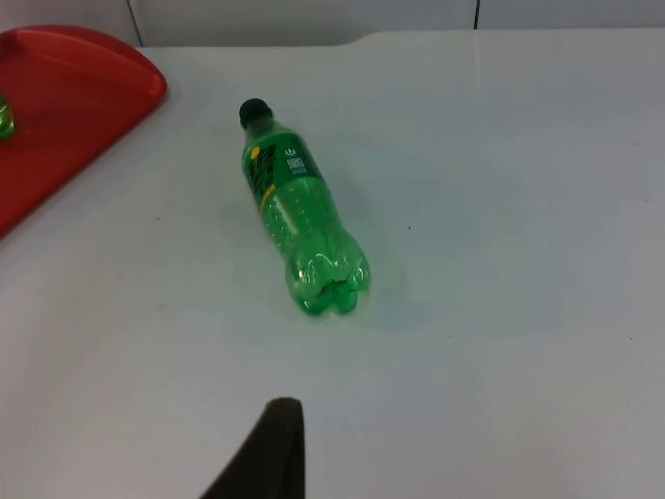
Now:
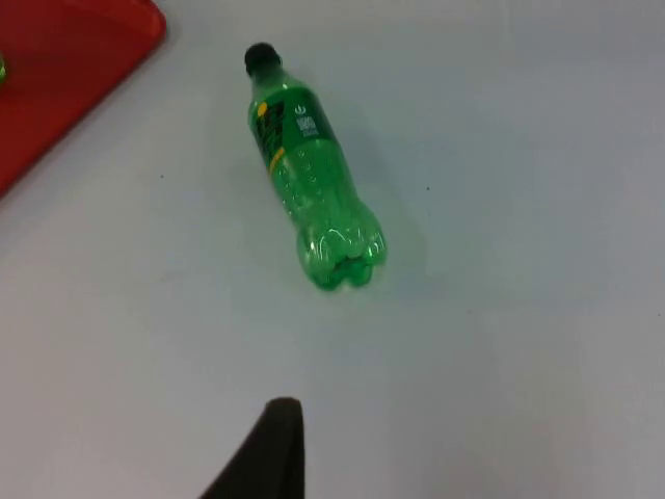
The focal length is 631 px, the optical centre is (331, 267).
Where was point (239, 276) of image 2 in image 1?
[229, 304]
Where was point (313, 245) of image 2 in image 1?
[301, 273]
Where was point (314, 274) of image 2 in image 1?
[300, 298]
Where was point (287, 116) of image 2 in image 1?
[278, 157]
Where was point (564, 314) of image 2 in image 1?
[539, 336]
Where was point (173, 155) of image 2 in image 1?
[169, 198]
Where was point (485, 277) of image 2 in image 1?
[464, 303]
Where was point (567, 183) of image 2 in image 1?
[538, 221]
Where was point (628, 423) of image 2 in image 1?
[604, 436]
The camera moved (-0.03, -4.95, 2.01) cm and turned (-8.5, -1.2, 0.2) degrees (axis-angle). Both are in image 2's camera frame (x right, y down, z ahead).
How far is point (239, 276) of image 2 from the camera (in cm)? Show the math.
In image 1: (229, 304)
Lens distortion: small
Corrected for the turn = (229, 304) rotated by (8.5, 1.2, -0.2) degrees = (242, 211)
Parallax in y = 211 − 276 = -65 px
Pixels from centre = 211 − 267 = -56 px
Depth = (focal length × move down − pixels from centre × move ahead) / parallax = (631 × (-4.95) − (-56) × 2.01) / (-65) = (-3123.45 − (-112.56)) / (-65) = -3010.89 / (-65) = 46.3 cm
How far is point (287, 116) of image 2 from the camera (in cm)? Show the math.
In image 1: (278, 157)
Lens distortion: small
Corrected for the turn = (278, 157) rotated by (8.5, 1.2, -0.2) degrees = (289, 58)
Parallax in y = 58 − 116 = -58 px
Pixels from centre = 58 − 267 = -209 px
Depth = (focal length × move down − pixels from centre × move ahead) / parallax = (631 × (-4.95) − (-209) × 2.01) / (-58) = (-3123.45 − (-420.09)) / (-58) = -2703.36 / (-58) = 46.6 cm
